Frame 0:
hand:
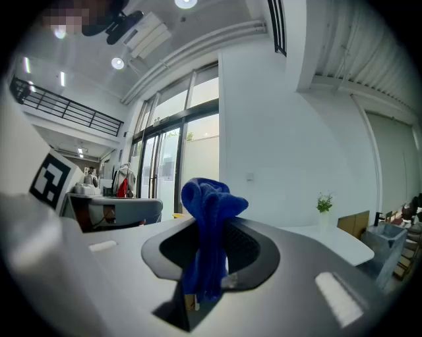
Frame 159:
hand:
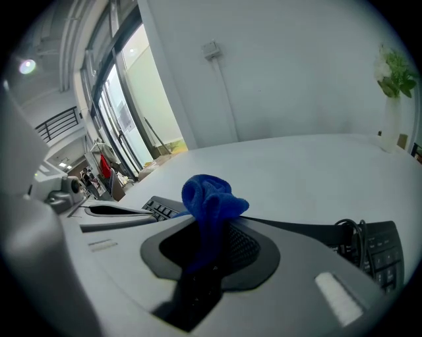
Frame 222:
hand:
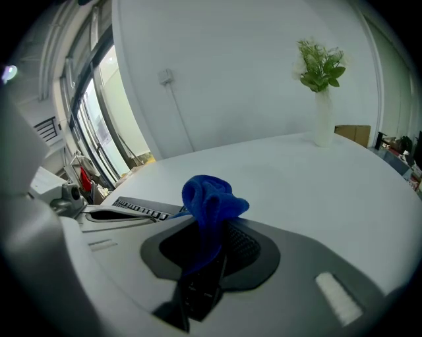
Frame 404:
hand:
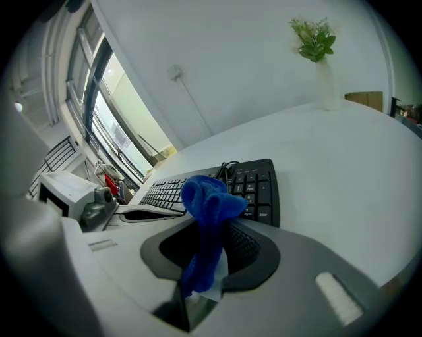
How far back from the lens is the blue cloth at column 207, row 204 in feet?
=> 0.3 ft
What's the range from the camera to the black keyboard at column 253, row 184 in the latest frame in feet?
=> 0.5 ft
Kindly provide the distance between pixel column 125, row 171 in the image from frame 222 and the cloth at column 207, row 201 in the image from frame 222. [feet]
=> 7.0 ft
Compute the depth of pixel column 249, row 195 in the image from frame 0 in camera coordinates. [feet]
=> 3.4 ft
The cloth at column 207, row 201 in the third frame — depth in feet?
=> 0.3 ft
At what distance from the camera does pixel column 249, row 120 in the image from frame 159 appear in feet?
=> 1.6 ft
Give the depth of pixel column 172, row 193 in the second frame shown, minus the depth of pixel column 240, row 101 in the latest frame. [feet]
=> -0.9 ft
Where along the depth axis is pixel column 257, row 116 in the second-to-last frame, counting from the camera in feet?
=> 1.7 ft
